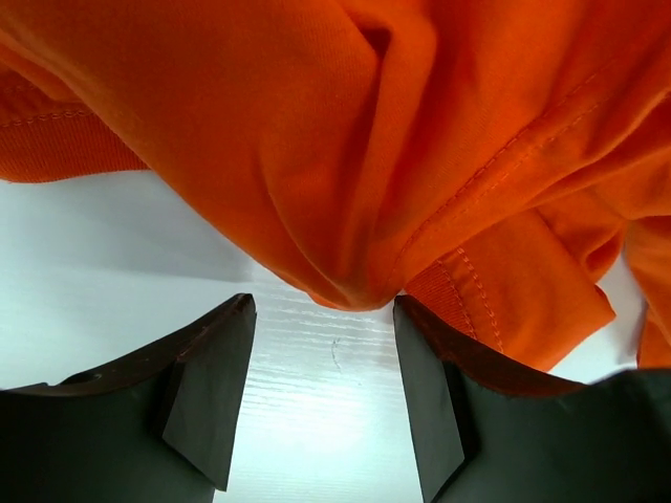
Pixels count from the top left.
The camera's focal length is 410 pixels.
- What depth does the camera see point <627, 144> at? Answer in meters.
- 0.092 m
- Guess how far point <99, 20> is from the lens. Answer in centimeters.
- 7.2 cm
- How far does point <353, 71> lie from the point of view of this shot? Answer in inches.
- 3.1 in
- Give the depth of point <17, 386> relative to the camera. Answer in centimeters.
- 16.7 cm
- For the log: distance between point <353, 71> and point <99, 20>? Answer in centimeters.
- 4.6 cm
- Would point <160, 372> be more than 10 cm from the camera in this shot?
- no
